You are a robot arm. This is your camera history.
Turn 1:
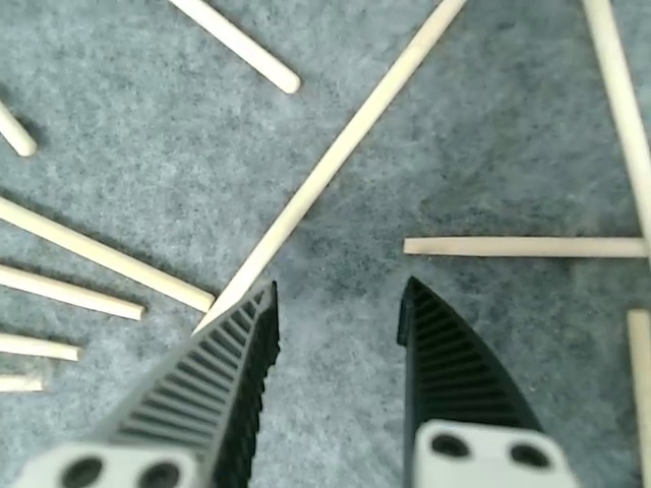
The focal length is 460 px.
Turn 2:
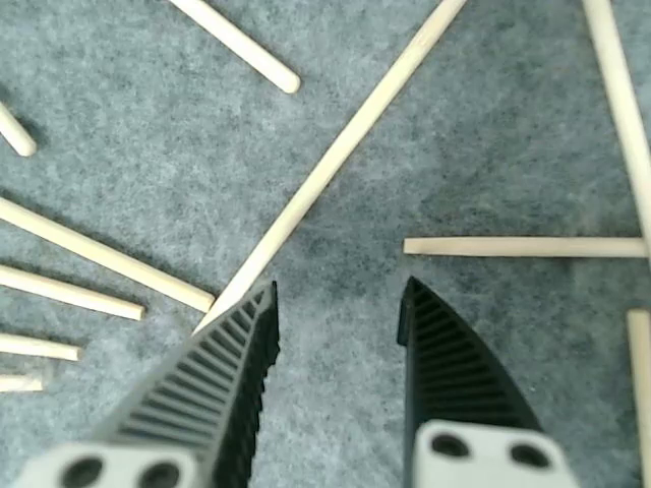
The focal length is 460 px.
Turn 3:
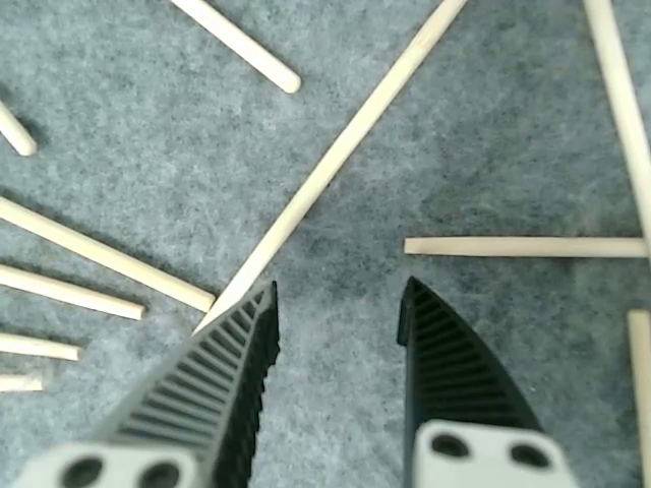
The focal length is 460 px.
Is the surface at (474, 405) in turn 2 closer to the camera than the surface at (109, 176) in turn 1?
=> Yes
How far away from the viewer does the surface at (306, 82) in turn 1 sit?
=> About 0.134 m
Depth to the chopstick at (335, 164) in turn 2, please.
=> About 0.133 m
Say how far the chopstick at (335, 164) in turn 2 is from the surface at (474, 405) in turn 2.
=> About 0.076 m
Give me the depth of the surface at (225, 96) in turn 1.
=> About 0.136 m
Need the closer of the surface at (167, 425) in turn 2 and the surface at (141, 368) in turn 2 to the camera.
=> The surface at (167, 425) in turn 2
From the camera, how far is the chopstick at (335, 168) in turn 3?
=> About 0.133 m
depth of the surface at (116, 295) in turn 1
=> About 0.146 m
